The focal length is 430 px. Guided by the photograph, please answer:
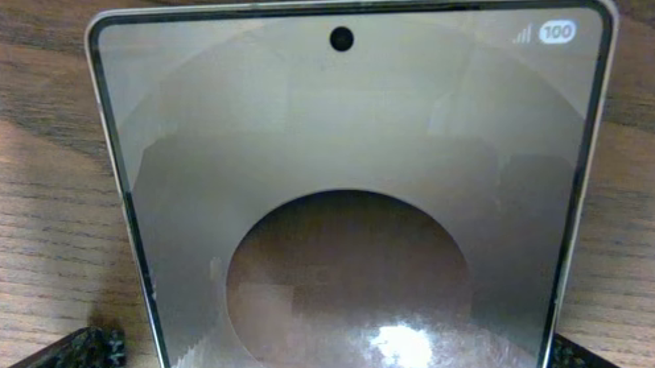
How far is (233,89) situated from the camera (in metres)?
0.068

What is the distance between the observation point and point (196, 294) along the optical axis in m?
0.081

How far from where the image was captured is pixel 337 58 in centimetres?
6.6

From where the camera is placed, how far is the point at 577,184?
7.2 cm

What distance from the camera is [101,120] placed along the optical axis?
0.257 feet

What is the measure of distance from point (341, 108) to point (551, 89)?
0.033m

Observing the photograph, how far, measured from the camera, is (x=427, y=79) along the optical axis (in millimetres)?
66

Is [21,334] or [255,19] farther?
[21,334]

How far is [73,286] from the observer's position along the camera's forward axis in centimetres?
9.0

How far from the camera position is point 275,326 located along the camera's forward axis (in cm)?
8.3

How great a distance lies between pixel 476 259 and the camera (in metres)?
0.077

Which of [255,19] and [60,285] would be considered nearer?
[255,19]

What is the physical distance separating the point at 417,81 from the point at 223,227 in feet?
0.134

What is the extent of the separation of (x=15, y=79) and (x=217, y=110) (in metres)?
0.039

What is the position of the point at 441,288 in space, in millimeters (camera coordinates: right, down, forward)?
(21, 20, 79)

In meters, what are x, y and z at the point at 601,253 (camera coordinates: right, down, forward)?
(0.056, 0.014, 0.086)

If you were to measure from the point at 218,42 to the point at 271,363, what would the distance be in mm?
62

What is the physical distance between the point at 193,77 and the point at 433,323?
0.062 metres

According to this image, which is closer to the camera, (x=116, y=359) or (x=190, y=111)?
(x=190, y=111)

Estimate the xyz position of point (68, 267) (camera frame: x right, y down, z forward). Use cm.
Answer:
(-5.4, 1.7, 8.9)
